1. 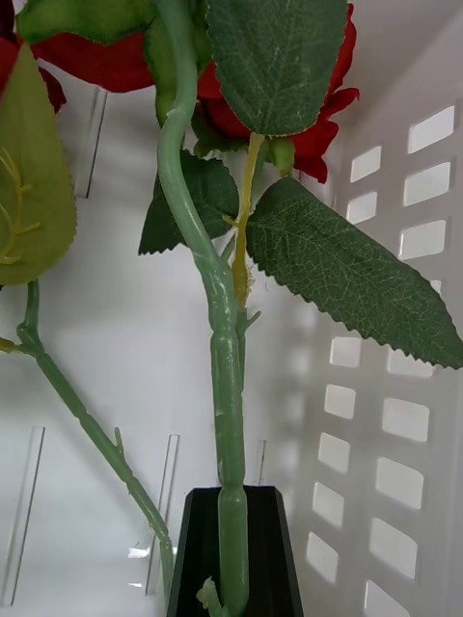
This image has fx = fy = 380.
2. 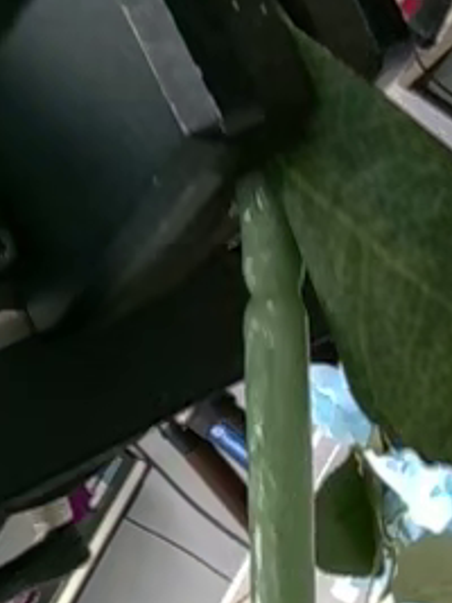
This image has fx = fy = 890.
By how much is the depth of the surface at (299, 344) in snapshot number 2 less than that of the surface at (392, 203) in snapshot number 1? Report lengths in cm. 10.6cm
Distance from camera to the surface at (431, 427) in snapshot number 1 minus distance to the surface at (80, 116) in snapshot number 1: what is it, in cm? roughly -3.1cm
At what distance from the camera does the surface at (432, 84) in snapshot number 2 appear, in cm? roughly 255.0cm
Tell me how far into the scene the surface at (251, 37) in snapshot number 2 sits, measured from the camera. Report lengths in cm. roughly 6.5cm
